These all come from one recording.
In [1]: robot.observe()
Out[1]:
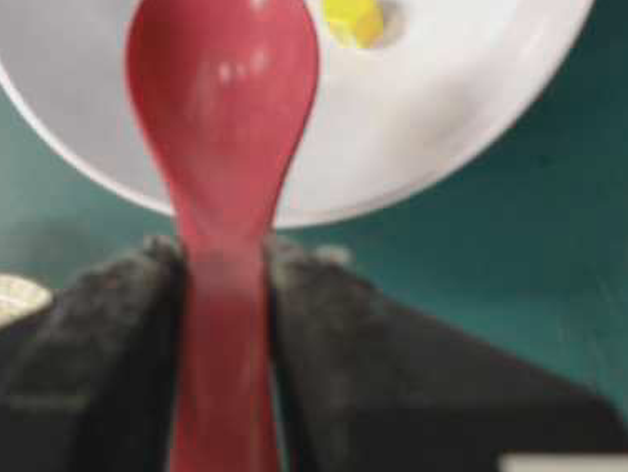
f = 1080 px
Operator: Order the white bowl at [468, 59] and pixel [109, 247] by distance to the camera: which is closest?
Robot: the white bowl at [468, 59]
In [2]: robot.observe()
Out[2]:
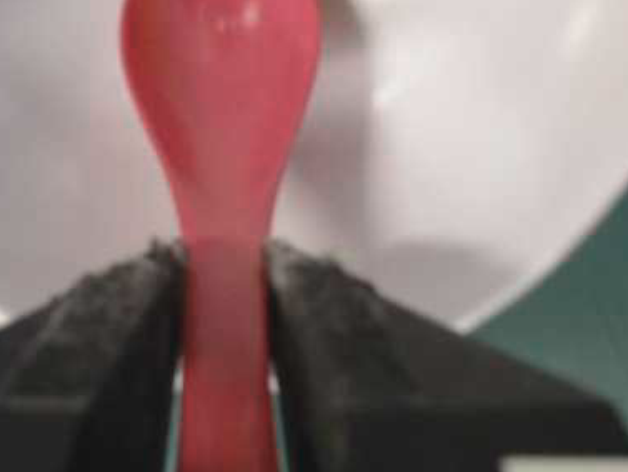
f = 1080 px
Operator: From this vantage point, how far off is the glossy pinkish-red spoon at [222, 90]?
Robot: 17.8 cm
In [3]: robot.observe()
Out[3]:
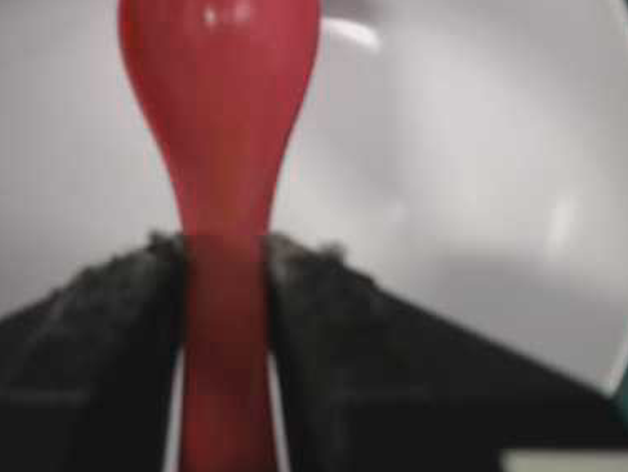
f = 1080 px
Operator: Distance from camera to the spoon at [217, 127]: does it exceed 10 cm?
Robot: yes
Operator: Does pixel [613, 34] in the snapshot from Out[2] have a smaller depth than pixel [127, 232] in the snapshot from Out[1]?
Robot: yes
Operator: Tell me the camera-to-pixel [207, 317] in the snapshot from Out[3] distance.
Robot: 15.8 cm
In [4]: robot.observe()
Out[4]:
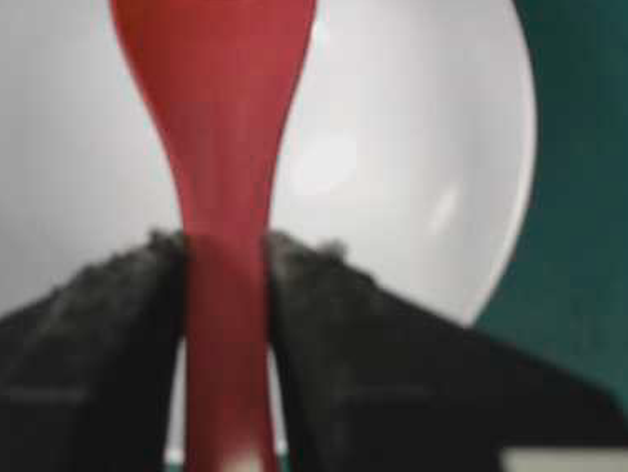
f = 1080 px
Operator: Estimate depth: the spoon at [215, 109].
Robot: 16.9 cm
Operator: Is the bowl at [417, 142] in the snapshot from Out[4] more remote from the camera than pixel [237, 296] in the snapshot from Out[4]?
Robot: yes
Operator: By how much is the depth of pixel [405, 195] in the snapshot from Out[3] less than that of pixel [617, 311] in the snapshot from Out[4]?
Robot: 7.7 cm
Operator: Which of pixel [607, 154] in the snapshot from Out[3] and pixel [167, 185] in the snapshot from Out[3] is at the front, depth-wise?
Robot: pixel [607, 154] in the snapshot from Out[3]
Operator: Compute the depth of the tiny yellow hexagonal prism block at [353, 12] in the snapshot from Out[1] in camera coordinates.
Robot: 29.5 cm
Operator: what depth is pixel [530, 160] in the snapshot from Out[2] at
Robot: 19.1 cm
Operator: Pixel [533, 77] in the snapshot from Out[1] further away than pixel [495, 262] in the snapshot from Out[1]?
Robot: no
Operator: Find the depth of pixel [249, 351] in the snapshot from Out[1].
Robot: 15.4 cm
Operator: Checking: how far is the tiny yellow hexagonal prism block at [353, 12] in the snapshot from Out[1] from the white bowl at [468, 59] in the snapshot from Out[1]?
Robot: 3.4 cm
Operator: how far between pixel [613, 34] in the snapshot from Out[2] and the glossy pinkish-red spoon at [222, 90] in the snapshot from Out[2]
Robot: 6.5 cm
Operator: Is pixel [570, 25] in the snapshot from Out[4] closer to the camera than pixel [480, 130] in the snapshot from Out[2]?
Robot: no
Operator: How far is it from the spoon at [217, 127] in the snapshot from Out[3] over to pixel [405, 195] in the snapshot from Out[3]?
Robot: 8.3 cm
